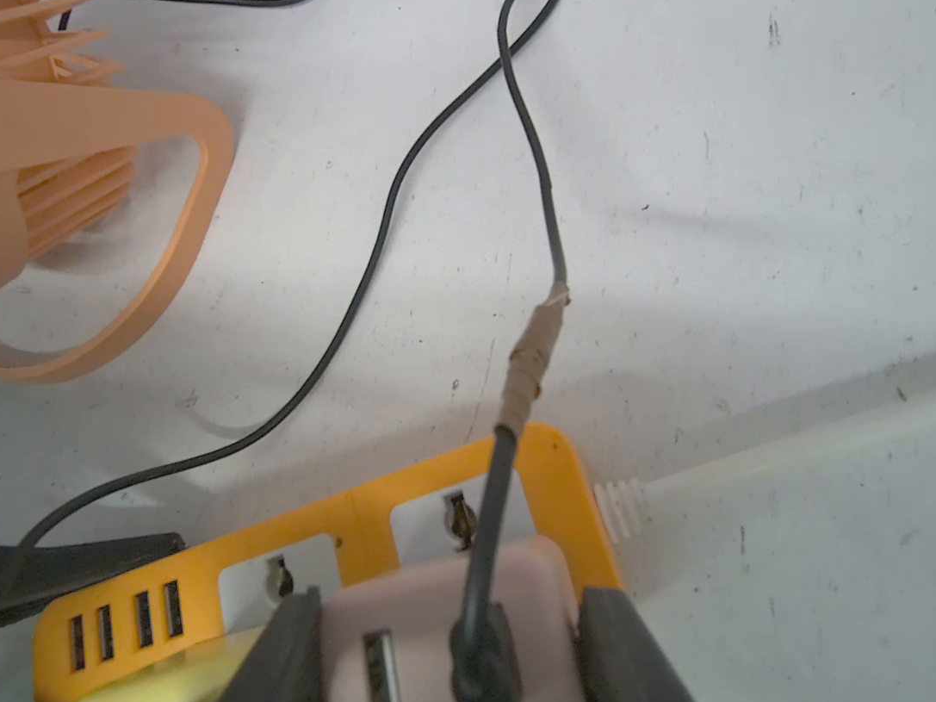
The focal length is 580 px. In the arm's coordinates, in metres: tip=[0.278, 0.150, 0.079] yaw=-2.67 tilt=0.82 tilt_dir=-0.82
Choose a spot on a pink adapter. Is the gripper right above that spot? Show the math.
Pink adapter: at (530, 592)
Where the gripper would land: (436, 613)
Gap right in the picture: about 0.017 m
Gap up in the picture: about 0.006 m
Picture right, in the arm's axes = (cos(yaw), sin(yaw)) = (cos(-2.67), sin(-2.67)) = (-0.891, -0.454)
Picture up, in the arm's axes = (-sin(yaw), cos(yaw)) = (0.454, -0.891)
Move = gap right * picture right + gap up * picture up = 0.017 * (-0.891, -0.454) + 0.006 * (0.454, -0.891) = (-0.012, -0.013) m
New position = tip + move = (0.278, 0.150) + (-0.012, -0.013) = (0.266, 0.137) m
Length of the move = sqrt((-0.012)^2 + (-0.013)^2) = 0.018 m
Lined up (within 0.02 m)? 0.018 < 0.02, so yes
